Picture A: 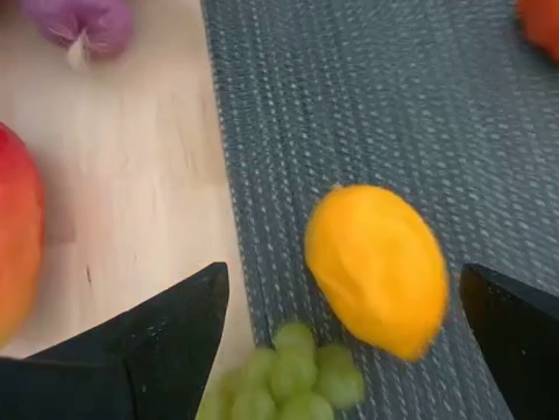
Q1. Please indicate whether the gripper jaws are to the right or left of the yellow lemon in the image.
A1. left

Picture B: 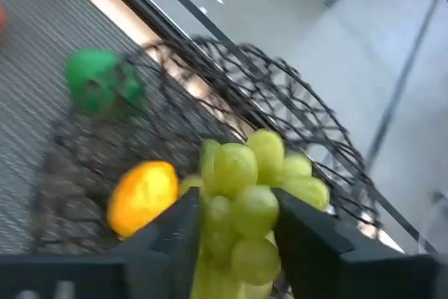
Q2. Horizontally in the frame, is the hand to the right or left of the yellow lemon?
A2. right

